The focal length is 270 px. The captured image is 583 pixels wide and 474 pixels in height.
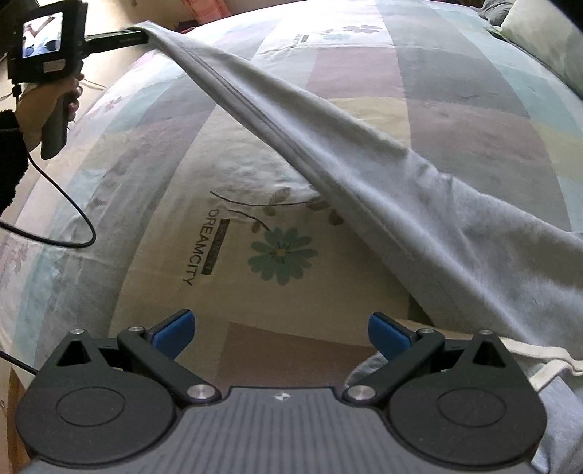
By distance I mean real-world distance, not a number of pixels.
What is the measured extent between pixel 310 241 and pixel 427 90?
0.333m

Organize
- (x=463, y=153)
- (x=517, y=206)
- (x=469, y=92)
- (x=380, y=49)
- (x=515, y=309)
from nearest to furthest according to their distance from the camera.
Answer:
(x=515, y=309), (x=517, y=206), (x=463, y=153), (x=469, y=92), (x=380, y=49)

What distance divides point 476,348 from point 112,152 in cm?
68.5

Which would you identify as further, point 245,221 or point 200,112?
point 200,112

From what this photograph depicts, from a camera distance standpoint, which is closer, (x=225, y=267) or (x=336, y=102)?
(x=225, y=267)

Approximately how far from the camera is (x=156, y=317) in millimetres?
282

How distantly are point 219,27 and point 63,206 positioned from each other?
99.5 centimetres

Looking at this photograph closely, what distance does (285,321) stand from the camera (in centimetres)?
25.0

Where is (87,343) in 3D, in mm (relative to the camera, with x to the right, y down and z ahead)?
(-65, 30, 66)

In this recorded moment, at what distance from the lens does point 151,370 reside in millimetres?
62

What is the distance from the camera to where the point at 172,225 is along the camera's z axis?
13.30 inches

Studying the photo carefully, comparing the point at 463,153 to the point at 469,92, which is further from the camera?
the point at 469,92

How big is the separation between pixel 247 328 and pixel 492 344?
0.725 feet

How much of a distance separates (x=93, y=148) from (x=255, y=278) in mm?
653

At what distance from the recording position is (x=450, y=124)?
0.301 metres

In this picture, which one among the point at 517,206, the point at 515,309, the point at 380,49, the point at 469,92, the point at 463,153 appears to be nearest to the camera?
the point at 515,309

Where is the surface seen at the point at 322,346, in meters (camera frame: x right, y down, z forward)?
(0.031, 0.085, 0.230)

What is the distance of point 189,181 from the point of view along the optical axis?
0.367 meters

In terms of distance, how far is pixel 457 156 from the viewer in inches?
10.86

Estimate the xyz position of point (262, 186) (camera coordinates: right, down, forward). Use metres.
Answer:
(-0.031, -0.080, 0.330)

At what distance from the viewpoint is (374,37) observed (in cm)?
47.7

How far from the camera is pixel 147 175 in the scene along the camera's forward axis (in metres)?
0.406
